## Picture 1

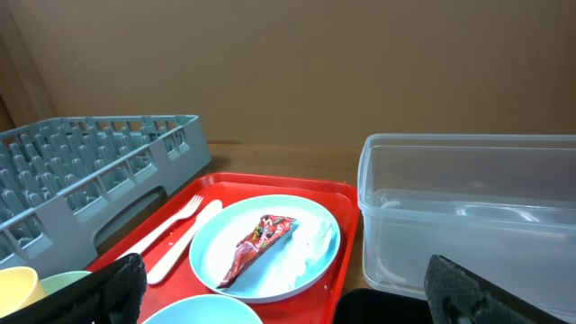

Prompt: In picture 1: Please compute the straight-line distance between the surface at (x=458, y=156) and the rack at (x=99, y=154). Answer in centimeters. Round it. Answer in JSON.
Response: {"value_cm": 71}

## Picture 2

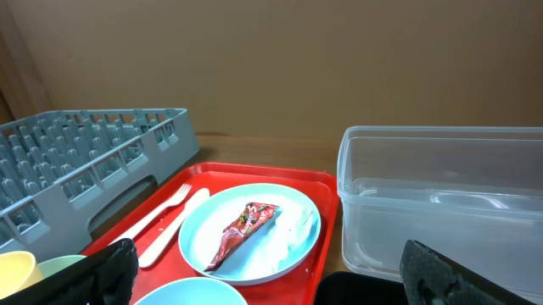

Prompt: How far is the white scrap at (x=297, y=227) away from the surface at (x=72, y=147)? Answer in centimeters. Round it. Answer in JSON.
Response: {"value_cm": 58}

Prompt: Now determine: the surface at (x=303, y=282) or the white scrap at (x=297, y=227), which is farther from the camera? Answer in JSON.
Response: {"value": "white scrap at (x=297, y=227)"}

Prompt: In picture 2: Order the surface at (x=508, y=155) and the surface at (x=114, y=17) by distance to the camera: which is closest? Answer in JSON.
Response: {"value": "surface at (x=508, y=155)"}

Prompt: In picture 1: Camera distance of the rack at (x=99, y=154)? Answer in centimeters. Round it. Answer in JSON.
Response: {"value_cm": 66}

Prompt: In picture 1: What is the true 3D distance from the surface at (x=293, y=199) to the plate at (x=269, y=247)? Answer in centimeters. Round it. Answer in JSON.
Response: {"value_cm": 9}

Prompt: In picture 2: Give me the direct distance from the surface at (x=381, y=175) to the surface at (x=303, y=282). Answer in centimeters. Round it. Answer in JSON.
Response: {"value_cm": 21}

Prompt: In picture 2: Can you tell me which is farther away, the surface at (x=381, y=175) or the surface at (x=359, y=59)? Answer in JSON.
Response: {"value": "surface at (x=359, y=59)"}

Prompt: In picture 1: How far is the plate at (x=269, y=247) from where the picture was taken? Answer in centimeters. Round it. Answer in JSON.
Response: {"value_cm": 36}

